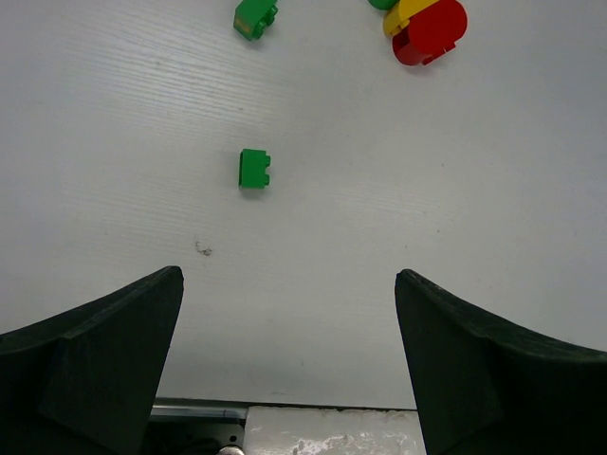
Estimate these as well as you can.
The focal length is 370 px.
Question: How much further along its pointing direction must the tool tip go to reach the level of the yellow lego at (396, 19), in centimeters? Number only.
Answer: 27.0

Question: what sideways move puts the gripper in line with the small green lego at (256, 14), in centimeters? Number only. Positive means right.
Answer: -3.0

Question: In the photo, does the yellow lego at (396, 19) appear to the left of the hand?
Answer: no

